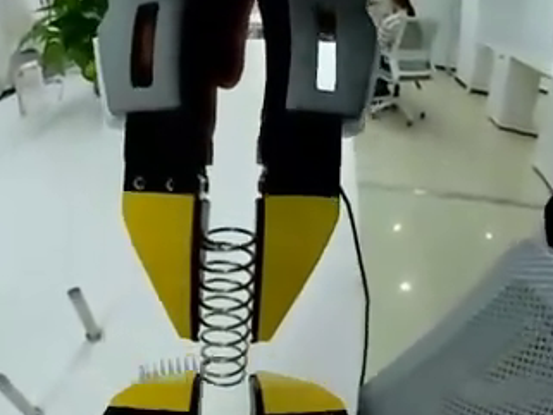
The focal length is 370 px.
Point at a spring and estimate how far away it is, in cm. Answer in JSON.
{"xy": [228, 276], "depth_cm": 10.8}
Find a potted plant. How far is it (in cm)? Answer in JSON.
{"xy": [66, 31], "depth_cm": 66.4}
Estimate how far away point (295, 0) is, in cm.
8.9
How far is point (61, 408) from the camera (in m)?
0.229
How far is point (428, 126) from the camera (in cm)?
285.1
